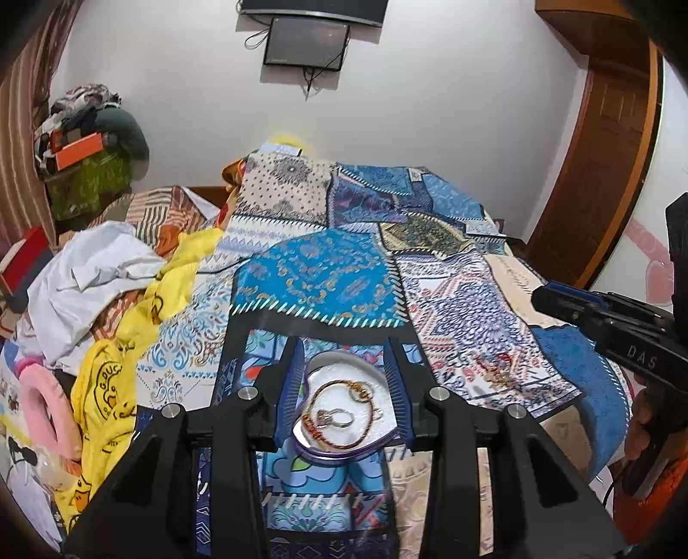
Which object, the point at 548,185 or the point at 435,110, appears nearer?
the point at 435,110

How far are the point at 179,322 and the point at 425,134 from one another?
1.597 m

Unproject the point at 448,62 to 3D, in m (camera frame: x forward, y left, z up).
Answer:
(1.069, -0.606, 1.249)

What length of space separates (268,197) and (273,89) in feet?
3.198

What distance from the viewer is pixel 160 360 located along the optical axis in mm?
235

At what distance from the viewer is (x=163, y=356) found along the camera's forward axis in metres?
0.238

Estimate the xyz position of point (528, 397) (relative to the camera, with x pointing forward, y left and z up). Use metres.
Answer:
(0.194, -0.181, -0.118)

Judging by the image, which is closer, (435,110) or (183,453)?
(183,453)

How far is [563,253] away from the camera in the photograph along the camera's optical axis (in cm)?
153.1

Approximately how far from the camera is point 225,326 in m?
0.276

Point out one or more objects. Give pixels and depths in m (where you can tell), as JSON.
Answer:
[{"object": "heart-shaped dish", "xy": [379, 379]}, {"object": "bracelet", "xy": [340, 413]}, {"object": "bed", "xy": [508, 275], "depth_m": 0.429}]

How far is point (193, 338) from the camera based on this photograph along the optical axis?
259mm

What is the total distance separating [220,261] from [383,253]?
0.917 ft

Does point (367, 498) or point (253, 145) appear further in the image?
point (253, 145)

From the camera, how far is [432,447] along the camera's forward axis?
6.6cm

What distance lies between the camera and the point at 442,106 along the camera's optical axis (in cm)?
126.3

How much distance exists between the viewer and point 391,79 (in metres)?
1.139

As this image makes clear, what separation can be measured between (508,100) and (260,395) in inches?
79.72
